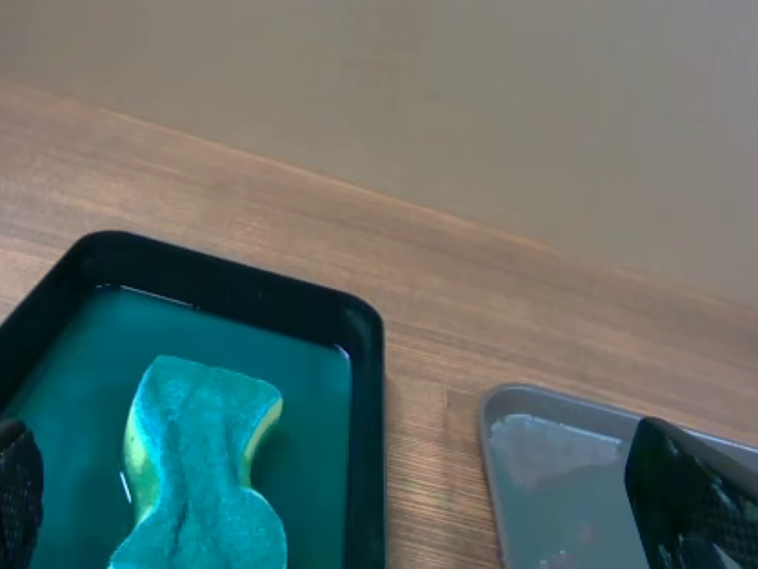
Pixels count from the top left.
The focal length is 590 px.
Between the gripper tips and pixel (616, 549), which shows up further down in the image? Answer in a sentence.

Pixel (616, 549) is further down in the image.

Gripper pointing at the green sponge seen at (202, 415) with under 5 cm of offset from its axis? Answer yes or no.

No.

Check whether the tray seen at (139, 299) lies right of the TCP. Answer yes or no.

No.

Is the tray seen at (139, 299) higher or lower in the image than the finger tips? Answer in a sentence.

The tray seen at (139, 299) is higher in the image.

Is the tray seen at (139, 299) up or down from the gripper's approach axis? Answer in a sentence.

To aim directly at the tray seen at (139, 299), the end effector must shift, in its own frame, down.

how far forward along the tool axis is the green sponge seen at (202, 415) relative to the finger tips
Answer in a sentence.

Along where the gripper points, the separation between its tips and the green sponge seen at (202, 415) is 5.3 in.

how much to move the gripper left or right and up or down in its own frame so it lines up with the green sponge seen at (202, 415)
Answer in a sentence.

To line the gripper up with the green sponge seen at (202, 415) in its own frame, it should move 2.3 in left and 4.5 in down.

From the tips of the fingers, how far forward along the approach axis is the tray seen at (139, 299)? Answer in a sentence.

Measured along the approach axis, the fingertips are short of the tray seen at (139, 299) by 9.4 in.

